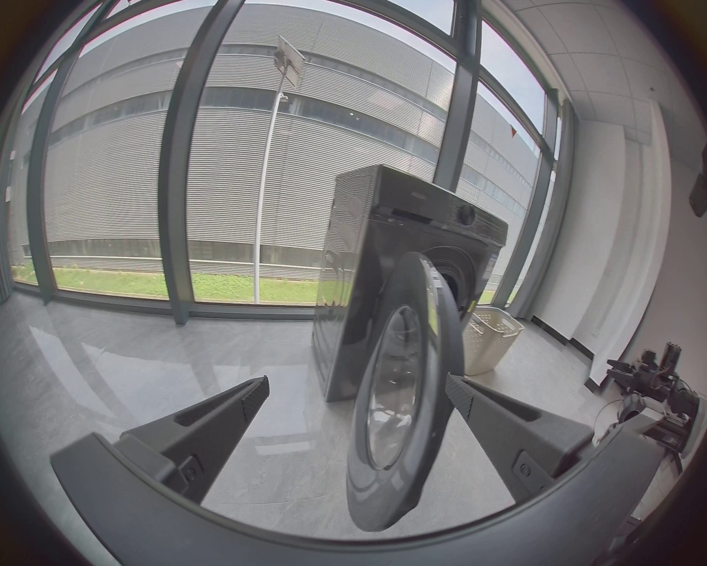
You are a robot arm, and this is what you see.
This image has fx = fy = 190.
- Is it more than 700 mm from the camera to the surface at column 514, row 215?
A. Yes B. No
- A
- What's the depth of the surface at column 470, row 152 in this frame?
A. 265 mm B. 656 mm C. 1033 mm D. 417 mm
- C
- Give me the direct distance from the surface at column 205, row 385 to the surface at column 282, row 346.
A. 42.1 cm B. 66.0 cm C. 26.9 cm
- A
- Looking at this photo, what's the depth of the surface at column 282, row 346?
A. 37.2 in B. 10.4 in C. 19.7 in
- A
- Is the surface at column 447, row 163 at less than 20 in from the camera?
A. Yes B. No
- B
